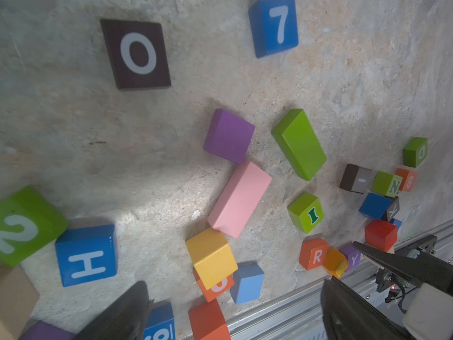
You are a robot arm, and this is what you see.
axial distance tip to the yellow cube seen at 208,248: 4.4cm
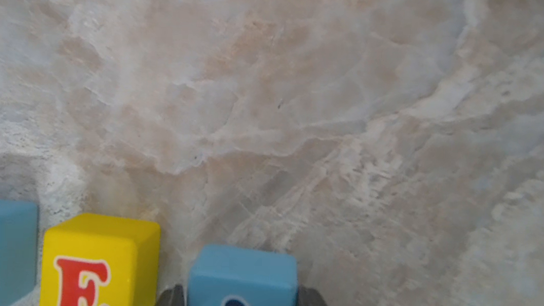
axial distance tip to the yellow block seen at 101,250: 1.0cm
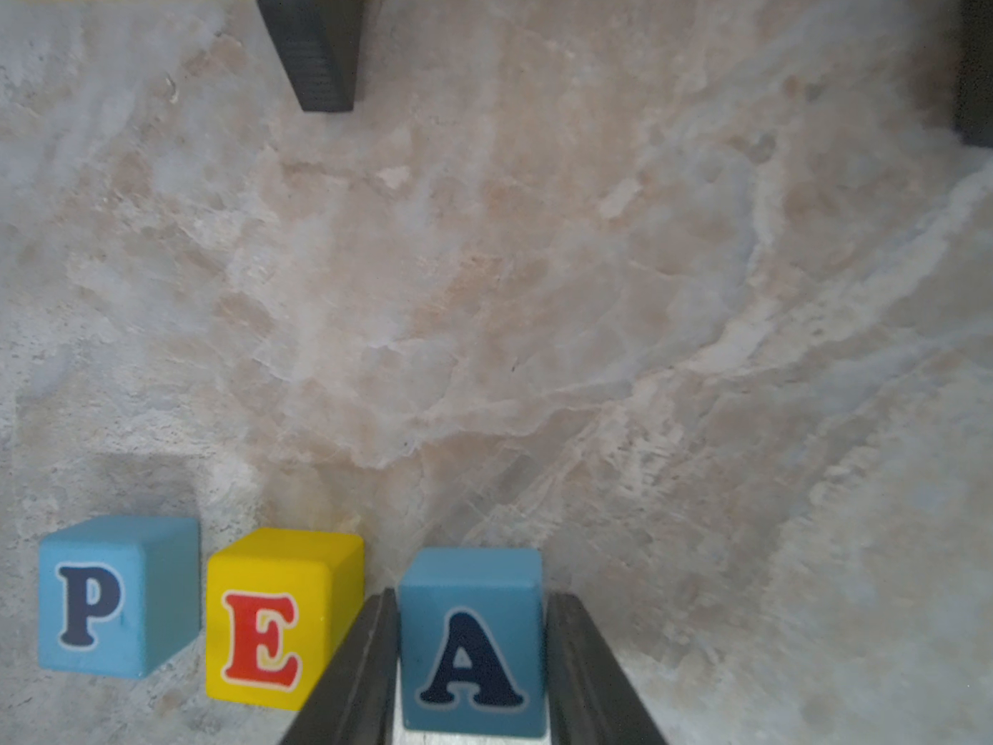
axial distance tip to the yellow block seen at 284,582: 0.8cm
